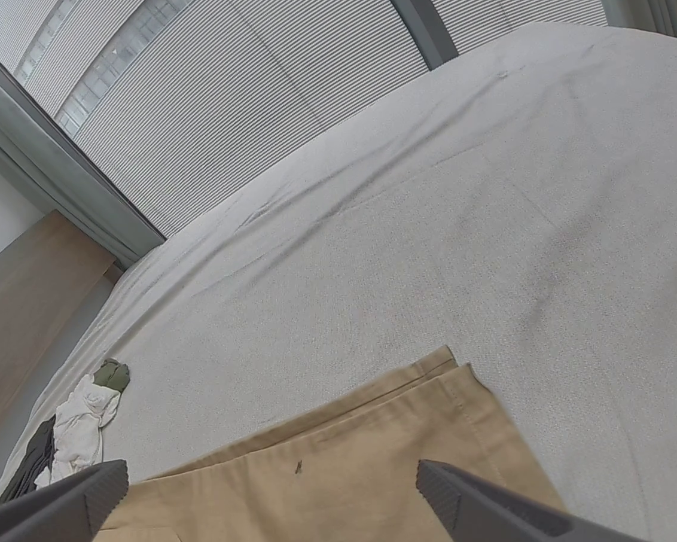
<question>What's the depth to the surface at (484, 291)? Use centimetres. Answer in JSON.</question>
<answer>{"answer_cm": 24.2}</answer>
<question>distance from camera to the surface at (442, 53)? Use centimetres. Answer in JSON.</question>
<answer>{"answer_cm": 91.8}</answer>
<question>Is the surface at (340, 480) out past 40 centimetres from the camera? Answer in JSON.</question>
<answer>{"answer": false}</answer>
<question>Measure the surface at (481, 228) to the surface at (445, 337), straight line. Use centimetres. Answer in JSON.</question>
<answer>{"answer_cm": 12.5}</answer>
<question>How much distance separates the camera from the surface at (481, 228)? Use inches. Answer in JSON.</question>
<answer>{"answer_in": 11.6}</answer>
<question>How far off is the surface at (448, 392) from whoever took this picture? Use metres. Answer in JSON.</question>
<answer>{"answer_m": 0.184}</answer>
